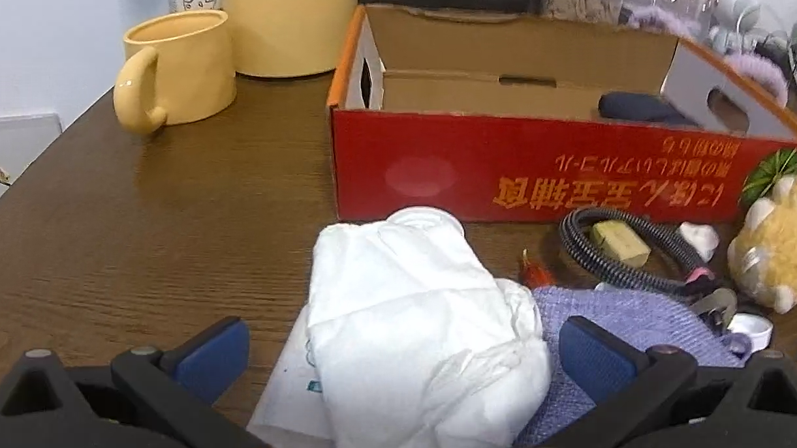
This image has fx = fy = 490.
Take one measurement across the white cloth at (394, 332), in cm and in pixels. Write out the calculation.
True size ~ 8.5 cm
Edge pixels: (289, 338), (540, 326)
Size in the image = sqrt((540 - 289)**2 + (338 - 326)**2) = 251 px
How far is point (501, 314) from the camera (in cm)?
15.5
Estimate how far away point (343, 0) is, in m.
0.435
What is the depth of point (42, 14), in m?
0.631
